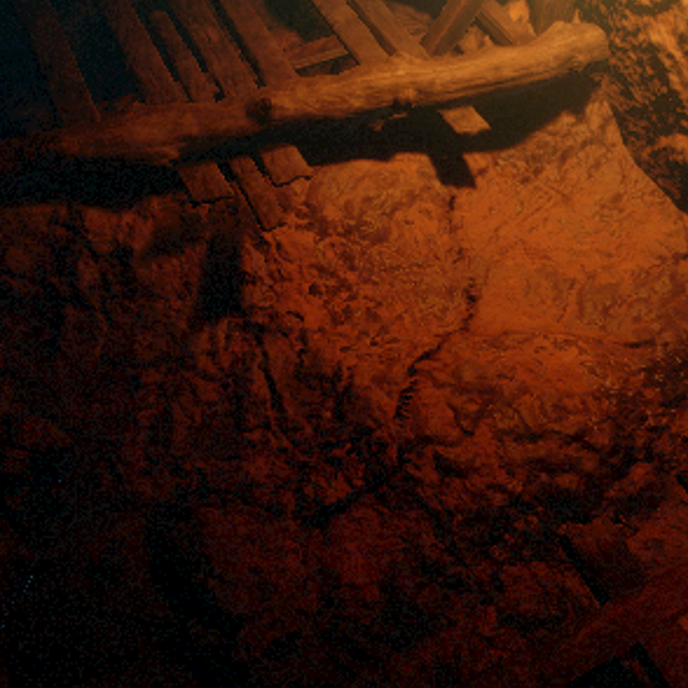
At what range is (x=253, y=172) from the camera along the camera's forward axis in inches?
193

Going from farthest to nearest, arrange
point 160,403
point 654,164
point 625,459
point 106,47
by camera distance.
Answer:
point 106,47, point 654,164, point 160,403, point 625,459

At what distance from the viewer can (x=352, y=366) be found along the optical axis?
14.3 ft

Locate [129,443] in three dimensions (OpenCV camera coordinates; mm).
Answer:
(-1117, 565, 4305)

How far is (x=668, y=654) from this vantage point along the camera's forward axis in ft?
9.05

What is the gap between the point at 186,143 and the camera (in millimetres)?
4795

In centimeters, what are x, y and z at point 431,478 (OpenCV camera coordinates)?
(46, 71, 380)

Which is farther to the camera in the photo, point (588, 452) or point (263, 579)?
point (588, 452)

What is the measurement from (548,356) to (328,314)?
1374mm

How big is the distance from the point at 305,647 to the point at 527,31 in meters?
4.58

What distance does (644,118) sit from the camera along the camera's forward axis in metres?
5.36

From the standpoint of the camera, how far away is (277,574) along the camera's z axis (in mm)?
3587

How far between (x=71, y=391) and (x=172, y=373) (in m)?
0.53

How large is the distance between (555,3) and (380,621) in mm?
4482

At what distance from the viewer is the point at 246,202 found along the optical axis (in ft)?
16.5

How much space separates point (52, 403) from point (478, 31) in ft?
13.4

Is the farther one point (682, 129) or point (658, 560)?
point (682, 129)

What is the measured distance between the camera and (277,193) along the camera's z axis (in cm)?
506

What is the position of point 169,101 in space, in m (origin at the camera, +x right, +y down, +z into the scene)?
(-1.08, -1.55, 5.39)

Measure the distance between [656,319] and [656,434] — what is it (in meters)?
0.95

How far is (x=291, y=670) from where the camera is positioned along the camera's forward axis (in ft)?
10.6

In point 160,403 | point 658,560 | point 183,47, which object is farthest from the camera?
point 183,47

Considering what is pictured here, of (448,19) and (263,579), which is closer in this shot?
(263,579)
